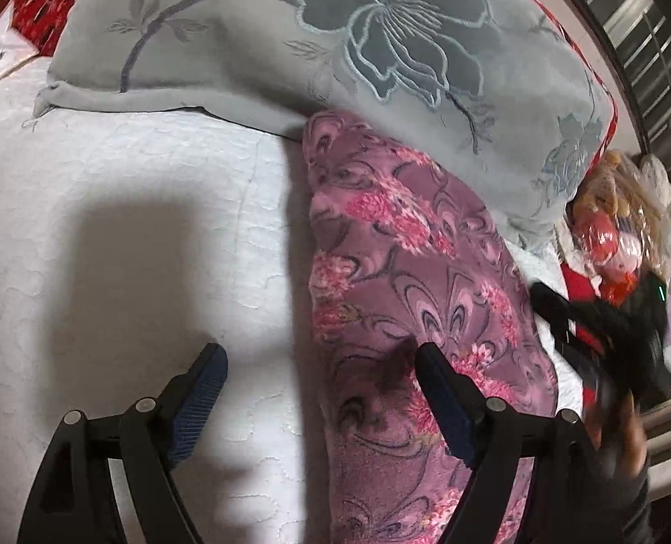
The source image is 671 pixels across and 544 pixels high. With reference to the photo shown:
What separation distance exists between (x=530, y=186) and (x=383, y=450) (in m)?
0.306

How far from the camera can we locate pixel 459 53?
6.29 inches

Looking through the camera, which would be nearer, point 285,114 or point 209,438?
point 209,438

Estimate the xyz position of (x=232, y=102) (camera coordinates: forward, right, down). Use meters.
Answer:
(0.179, -0.077, -0.128)

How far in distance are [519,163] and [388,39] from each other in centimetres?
18.1

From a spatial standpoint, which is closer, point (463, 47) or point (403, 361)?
point (403, 361)

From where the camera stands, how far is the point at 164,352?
109 mm

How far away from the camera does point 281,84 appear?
0.549ft

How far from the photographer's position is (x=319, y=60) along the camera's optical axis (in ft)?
0.511

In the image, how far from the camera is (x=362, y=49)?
15.7cm

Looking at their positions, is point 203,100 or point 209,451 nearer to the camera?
point 209,451

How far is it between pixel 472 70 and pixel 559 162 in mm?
169

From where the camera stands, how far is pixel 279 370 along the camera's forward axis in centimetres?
13.2

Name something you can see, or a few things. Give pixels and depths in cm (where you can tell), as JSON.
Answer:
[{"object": "white quilted bed cover", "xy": [117, 225], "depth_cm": 12.0}, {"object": "grey pillow", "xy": [381, 60], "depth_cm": 16.3}, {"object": "purple floral garment", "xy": [409, 318], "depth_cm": 11.8}, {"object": "plastic-wrapped toy", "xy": [622, 230]}]

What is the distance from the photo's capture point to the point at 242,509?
91mm

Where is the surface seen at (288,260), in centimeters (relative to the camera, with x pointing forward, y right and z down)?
(16.2, -2.6, -0.6)

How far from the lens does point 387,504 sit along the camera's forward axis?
0.089 metres

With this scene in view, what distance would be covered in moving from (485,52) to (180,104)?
0.247 m
